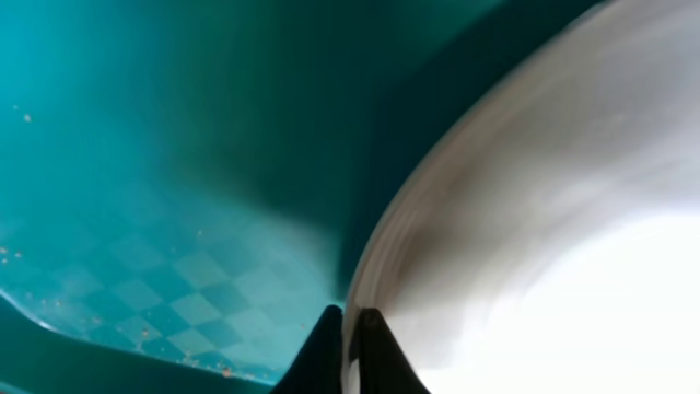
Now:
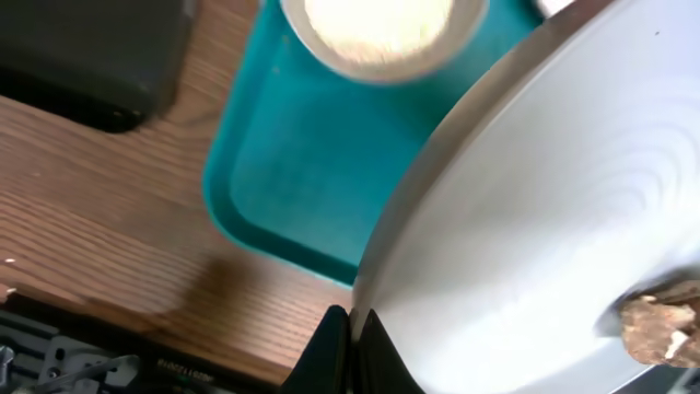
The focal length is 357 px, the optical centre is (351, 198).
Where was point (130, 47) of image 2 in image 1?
out of view
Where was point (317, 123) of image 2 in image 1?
[114, 113]
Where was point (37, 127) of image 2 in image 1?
out of view
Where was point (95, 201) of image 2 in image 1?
out of view
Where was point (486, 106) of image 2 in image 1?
moved
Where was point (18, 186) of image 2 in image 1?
out of view
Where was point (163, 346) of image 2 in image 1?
out of view
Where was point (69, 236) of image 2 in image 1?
out of view
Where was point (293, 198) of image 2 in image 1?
[132, 295]
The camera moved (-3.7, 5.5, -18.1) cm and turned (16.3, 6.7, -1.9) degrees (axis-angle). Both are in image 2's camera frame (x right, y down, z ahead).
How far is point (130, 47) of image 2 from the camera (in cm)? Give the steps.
Match in image 1: out of view, so can't triangulate
Estimated depth ≈ 23.9 cm
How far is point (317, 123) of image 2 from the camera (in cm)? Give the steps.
Match in image 1: (114, 113)
Lens distortion: small
Corrected for the turn = (114, 113) rotated by (-16.3, -6.7, 1.9) degrees = (59, 204)
Shift in x = 59 − 317 = -258 px
Pixels from centre = 59 − 351 = -292 px
Depth = (focal length × move right − pixels from centre × move ahead) ÷ shift = (357 × (-3.7) − (-292) × (-18.1)) ÷ (-258) = (-1320.9 − 5285.2) ÷ (-258) = -6606.1 ÷ (-258) = 25.6 cm
